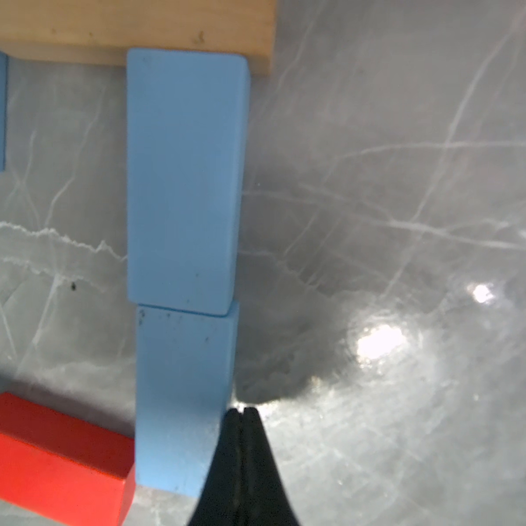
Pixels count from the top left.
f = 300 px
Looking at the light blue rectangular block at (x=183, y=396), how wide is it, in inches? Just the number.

1.2

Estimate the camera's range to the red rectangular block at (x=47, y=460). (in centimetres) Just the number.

10.0

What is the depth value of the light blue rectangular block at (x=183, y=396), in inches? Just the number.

3.5

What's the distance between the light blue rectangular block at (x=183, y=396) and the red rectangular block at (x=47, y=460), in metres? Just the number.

0.055

